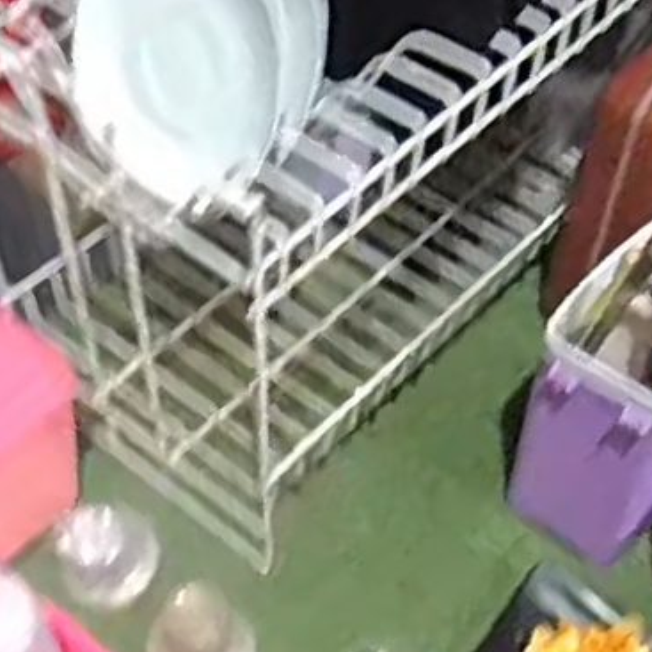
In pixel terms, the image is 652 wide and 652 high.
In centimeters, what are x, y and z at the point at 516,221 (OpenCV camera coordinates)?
(14.2, -7.7, 81.9)

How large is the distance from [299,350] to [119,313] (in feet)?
0.422

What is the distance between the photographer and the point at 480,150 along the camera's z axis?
0.866 m

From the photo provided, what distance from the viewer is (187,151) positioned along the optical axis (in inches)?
22.38

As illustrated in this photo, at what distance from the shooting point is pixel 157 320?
76.0 centimetres

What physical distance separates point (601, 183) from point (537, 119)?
186mm

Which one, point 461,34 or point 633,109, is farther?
point 633,109

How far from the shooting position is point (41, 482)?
672 mm

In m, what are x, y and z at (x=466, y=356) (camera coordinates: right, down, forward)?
(0.108, 0.025, 0.826)

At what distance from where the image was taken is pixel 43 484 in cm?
67.4

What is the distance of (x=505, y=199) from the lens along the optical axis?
843mm

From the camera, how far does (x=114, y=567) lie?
640 millimetres

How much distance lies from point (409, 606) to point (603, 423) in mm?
178

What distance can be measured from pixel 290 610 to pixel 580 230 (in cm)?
32.6

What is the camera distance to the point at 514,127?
2.872ft

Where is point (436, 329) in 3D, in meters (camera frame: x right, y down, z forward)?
(0.075, 0.004, 0.739)

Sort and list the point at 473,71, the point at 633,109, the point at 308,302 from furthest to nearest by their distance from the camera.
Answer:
the point at 308,302, the point at 633,109, the point at 473,71

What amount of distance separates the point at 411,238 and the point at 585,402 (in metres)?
0.248

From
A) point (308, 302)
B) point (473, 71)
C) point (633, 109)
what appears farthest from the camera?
point (308, 302)

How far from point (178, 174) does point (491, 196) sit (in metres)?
0.339

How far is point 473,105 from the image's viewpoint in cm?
55.1

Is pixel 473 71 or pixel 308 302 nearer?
pixel 473 71
